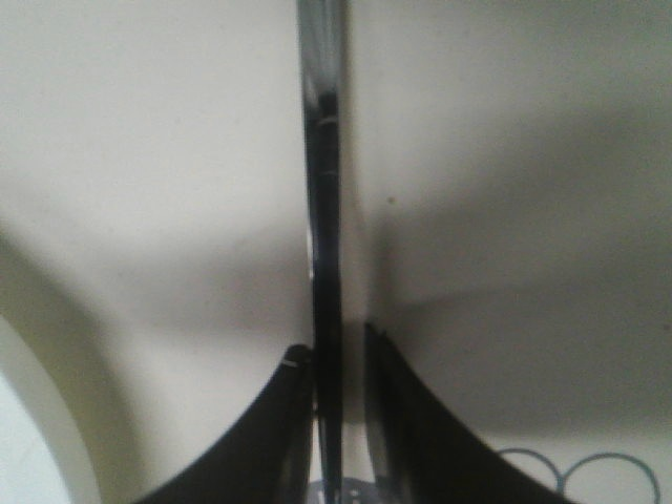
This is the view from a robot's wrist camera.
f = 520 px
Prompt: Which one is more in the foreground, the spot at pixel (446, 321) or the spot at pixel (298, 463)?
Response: The closer one is the spot at pixel (298, 463).

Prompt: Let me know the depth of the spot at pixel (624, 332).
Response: About 11.6 cm.

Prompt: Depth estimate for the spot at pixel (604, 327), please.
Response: 11.6 cm, roughly.

